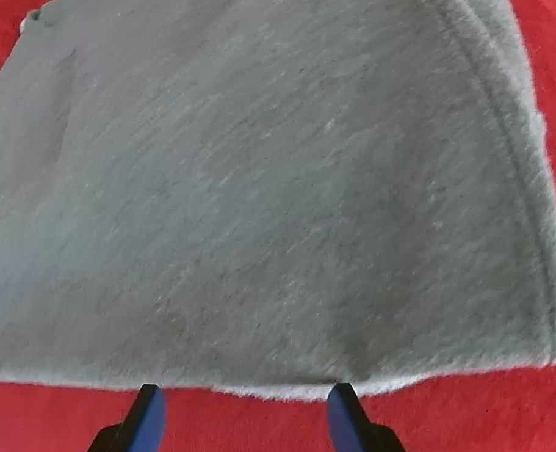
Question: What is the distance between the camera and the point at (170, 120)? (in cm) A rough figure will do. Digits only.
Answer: 15

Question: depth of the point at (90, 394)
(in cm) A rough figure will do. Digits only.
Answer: 16

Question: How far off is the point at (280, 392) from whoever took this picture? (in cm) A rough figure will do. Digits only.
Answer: 12

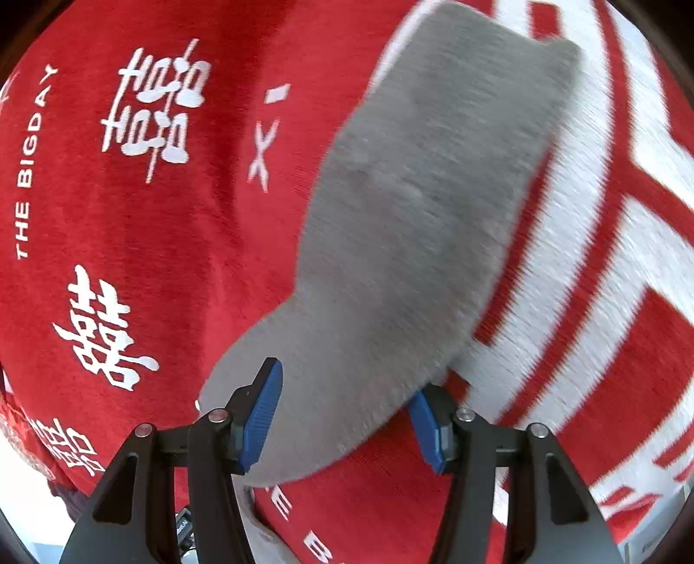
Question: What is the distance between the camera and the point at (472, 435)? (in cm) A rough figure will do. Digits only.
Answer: 7

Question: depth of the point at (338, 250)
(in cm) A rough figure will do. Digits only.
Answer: 15

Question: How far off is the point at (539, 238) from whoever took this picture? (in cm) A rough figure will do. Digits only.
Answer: 8

